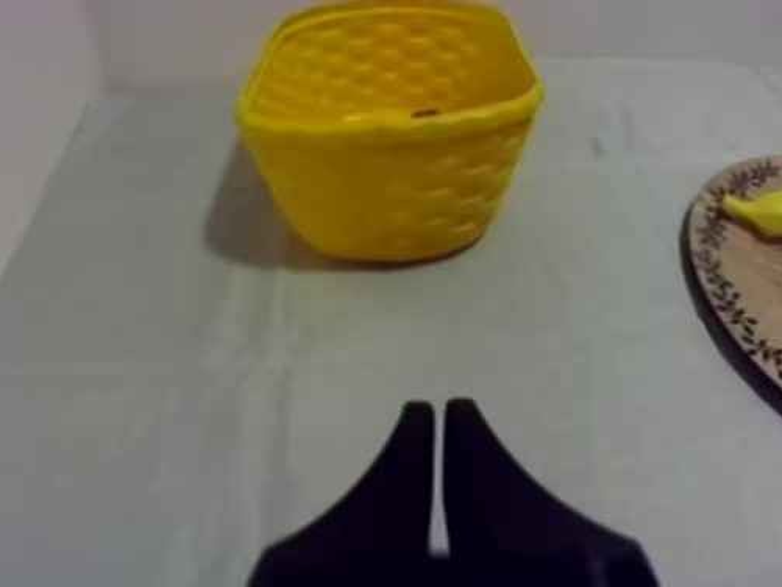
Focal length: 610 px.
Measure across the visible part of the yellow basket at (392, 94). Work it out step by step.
Real size ~ 17.0 cm
Edges: (242, 135), (527, 131)
Apparent size = sqrt((527 - 242)**2 + (135 - 131)**2) = 285 px
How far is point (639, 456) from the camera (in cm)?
29.7
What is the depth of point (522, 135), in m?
0.357
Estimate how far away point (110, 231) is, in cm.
45.0
